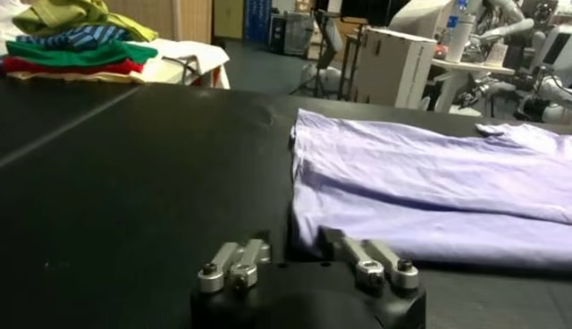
Please tell me the depth of the shirt at (x=429, y=180) as seen from the camera. [cm] Number only.
33.9
how far is the spot at pixel (x=204, y=58) from the shirt at (x=429, y=180) in real life
[cm] Number only.
78.1
Which has the larger depth value, the spot at pixel (x=454, y=126) or the spot at pixel (x=204, y=58)?
spot at pixel (x=204, y=58)
Depth ordering question: the spot at pixel (x=442, y=190) in front of the spot at pixel (x=313, y=222) relative to the camera?
No
Which one's further back, the spot at pixel (x=477, y=156) or the spot at pixel (x=78, y=232)?
spot at pixel (x=477, y=156)
What is the direct line distance between the spot at pixel (x=477, y=156) and the spot at pixel (x=454, y=126) in cm? Number only.
14.0
What depth does the camera see the spot at pixel (x=46, y=257) at in cm? Number only.
19.7
